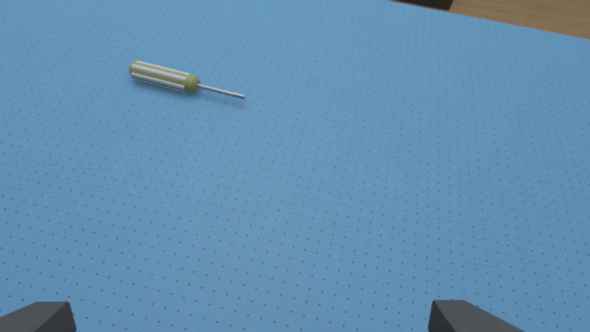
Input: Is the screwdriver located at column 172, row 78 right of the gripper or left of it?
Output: Left.
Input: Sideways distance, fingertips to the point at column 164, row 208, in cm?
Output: Left by 9.2 cm.
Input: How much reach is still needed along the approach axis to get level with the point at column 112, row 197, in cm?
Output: Approximately 19.2 cm.
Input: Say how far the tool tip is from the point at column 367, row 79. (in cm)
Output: Approximately 34.6 cm.
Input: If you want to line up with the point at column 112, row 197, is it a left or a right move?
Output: Left.
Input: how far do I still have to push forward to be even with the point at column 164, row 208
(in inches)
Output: Approximately 7.3 in.
